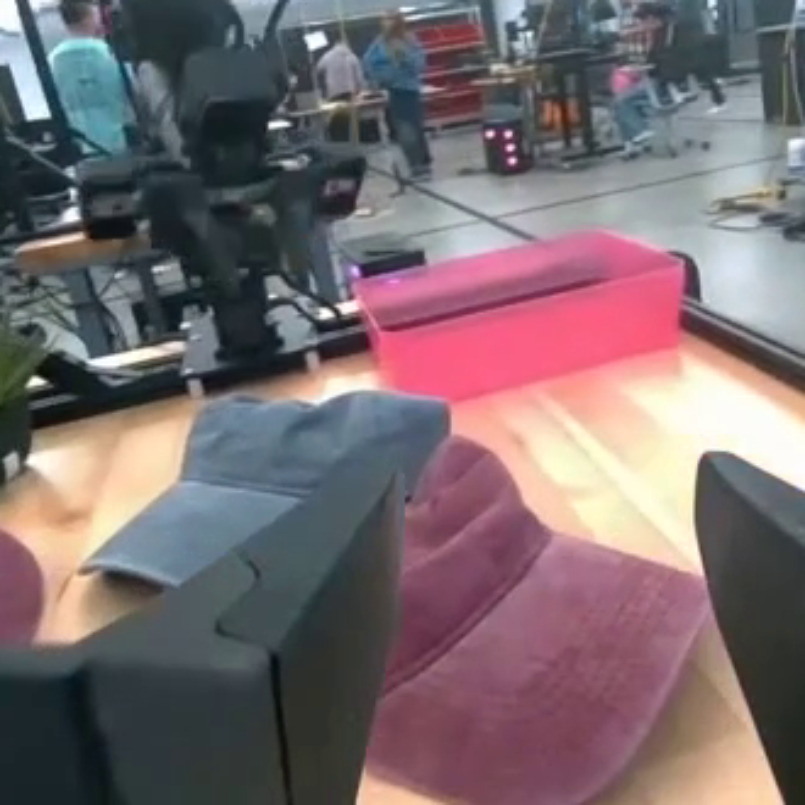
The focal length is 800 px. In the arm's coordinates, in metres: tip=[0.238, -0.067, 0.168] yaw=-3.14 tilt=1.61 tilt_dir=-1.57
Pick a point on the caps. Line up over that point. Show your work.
Caps: at (545, 586)
Going straight down, the gripper lands: below the picture
Gap right in the picture ~ -0.006 m
Gap up in the picture ~ 0.179 m
Picture right, in the arm's axes = (cos(yaw), sin(yaw)) = (cos(-3.14), sin(-3.14)) = (-1.000, -0.002)
Picture up, in the arm's axes = (-sin(yaw), cos(yaw)) = (0.002, -1.000)
Move = gap right * picture right + gap up * picture up = -0.006 * (-1.000, -0.002) + 0.179 * (0.002, -1.000) = (0.006, -0.179) m
New position = tip + move = (0.238, -0.067) + (0.006, -0.179) = (0.244, -0.246) m
Distance to move = sqrt(0.006**2 + (-0.179)**2) = 0.179 m
Lined up already (within 0.02 m)? 0.179 >= 0.02, so no
